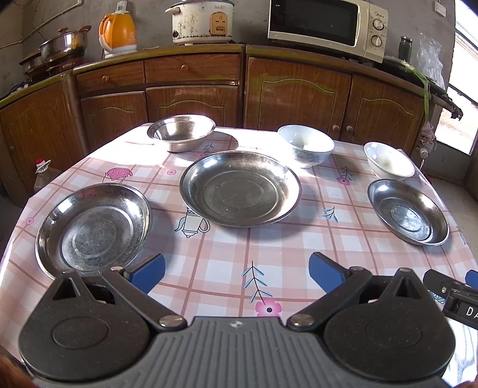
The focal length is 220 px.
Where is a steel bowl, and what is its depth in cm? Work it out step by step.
Location: (180, 132)
Edges: (157, 140), (215, 123)
Size in pixels = sqrt((215 - 157)^2 + (140 - 123)^2) = 60 px
True size ≈ 15.0 cm
Depth = focal length * true size / size in pixels = 220 * 15.0 / 60 = 55.0 cm
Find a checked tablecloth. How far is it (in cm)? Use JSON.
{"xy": [227, 254], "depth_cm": 31.1}
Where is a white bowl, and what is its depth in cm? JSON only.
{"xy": [388, 161], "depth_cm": 50.9}
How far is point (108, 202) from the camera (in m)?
0.358
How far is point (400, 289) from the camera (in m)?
0.075
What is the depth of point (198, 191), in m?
0.402
